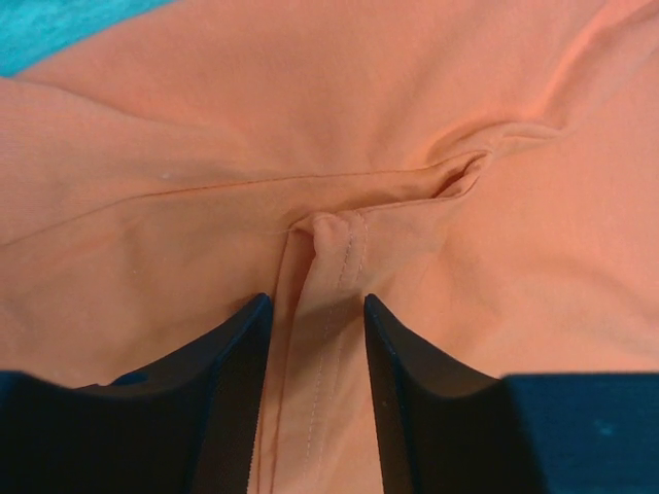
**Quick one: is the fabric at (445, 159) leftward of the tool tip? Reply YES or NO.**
NO.

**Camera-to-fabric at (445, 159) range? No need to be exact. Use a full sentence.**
The distance from the camera to the fabric at (445, 159) is 0.16 meters.

